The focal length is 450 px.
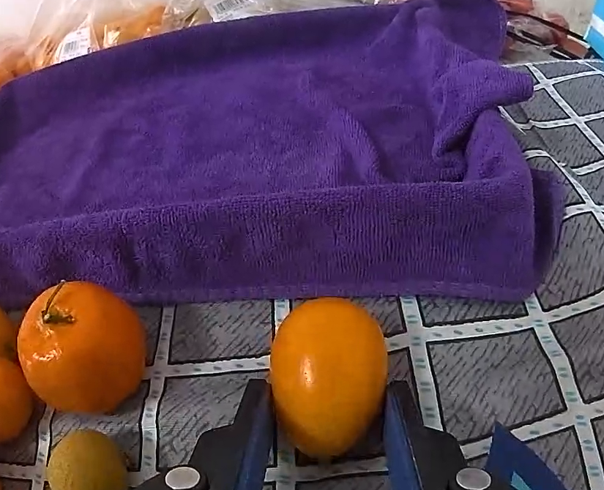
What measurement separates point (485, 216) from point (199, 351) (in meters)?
0.099

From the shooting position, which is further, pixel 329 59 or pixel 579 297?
pixel 329 59

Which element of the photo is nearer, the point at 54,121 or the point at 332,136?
the point at 332,136

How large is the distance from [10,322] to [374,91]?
205mm

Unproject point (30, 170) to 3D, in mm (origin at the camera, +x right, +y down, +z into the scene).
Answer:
(-170, -50, 243)

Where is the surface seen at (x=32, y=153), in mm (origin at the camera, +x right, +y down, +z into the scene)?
(-180, -64, 259)

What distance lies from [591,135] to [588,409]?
0.153m

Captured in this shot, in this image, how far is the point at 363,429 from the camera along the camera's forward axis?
0.345 ft

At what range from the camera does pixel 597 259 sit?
5.22 inches

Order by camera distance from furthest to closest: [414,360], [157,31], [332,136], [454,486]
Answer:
[157,31]
[332,136]
[414,360]
[454,486]

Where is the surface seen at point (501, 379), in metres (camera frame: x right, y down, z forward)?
(0.057, 0.038, 0.117)

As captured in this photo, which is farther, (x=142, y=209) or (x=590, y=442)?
(x=142, y=209)

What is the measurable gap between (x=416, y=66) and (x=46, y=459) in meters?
0.247

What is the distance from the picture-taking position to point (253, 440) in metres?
0.089

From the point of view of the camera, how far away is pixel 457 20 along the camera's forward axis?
0.836ft

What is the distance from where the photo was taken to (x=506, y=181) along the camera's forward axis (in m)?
0.125

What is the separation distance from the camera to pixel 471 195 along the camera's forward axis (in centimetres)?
12.4

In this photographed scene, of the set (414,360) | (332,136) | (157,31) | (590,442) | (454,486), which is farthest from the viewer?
(157,31)

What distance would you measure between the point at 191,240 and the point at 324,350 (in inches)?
2.28

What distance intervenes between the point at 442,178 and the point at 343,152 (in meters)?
0.046

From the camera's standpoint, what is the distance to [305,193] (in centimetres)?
13.2

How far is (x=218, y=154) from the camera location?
0.213 meters

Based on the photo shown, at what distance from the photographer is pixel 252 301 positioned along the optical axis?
6.01 inches
